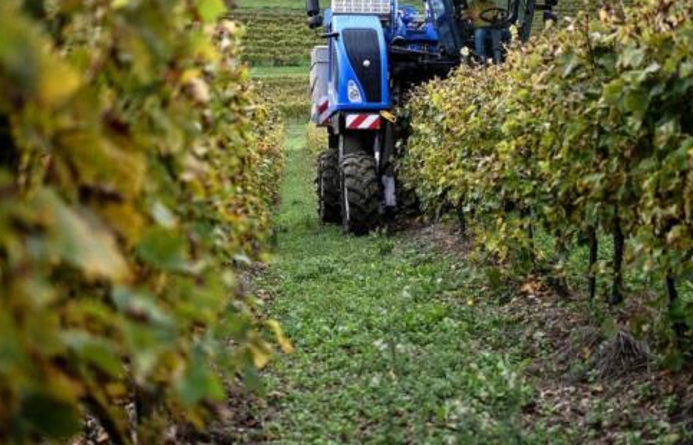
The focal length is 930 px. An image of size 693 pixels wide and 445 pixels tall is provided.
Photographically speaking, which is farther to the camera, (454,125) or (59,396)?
(454,125)

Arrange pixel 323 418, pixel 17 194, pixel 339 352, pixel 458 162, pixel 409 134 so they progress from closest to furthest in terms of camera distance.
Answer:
pixel 17 194 < pixel 323 418 < pixel 339 352 < pixel 458 162 < pixel 409 134

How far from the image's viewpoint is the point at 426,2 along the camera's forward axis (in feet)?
39.6

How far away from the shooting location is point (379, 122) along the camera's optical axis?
1124cm

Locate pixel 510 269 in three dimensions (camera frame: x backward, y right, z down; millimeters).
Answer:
(-7586, 1334, 380)

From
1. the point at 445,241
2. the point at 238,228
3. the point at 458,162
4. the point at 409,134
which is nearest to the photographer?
the point at 238,228

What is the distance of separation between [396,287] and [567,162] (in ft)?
8.81

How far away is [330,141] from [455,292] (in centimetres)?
598

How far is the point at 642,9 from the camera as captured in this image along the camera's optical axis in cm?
468

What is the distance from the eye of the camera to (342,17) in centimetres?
1229

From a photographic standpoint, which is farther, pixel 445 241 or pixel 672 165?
pixel 445 241

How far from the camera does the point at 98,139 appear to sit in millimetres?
1563

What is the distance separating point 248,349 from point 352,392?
270cm

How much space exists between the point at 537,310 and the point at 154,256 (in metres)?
5.20

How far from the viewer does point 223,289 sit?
2.35 m

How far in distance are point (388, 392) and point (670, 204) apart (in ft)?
6.02

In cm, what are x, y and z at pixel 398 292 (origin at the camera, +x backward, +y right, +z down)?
(-780, 43, 58)

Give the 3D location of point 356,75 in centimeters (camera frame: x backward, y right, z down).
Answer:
(-1110, 12, -175)

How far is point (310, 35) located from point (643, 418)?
159 ft

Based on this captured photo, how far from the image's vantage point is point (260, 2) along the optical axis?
57.3 meters

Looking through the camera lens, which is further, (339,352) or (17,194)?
(339,352)

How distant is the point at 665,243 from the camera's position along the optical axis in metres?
4.35

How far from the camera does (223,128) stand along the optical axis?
3.59 metres
